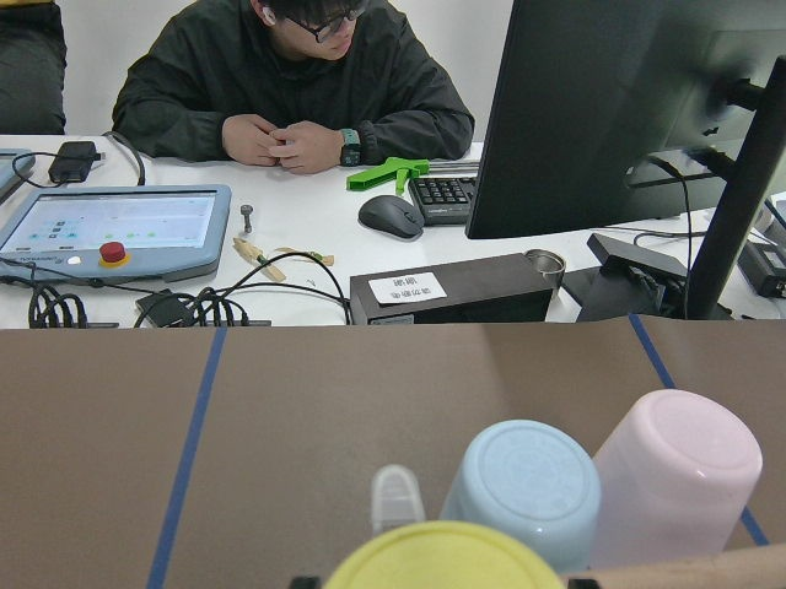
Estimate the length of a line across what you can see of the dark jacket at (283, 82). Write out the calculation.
Actual span: about 62.4 cm
Opposite edges: (127, 82), (451, 82)
Span in the image = 451 - 127 = 324 px
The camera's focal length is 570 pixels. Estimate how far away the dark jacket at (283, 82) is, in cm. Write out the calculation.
Distance = focal length * actual span / span in the image = 570 * 62.4 / 324 = 109.8 cm
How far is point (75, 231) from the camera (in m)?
0.78
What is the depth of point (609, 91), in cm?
53.8
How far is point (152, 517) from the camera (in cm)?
37.8
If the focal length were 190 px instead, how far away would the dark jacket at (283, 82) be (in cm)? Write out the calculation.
Distance = focal length * actual span / span in the image = 190 * 62.4 / 324 = 36.6 cm
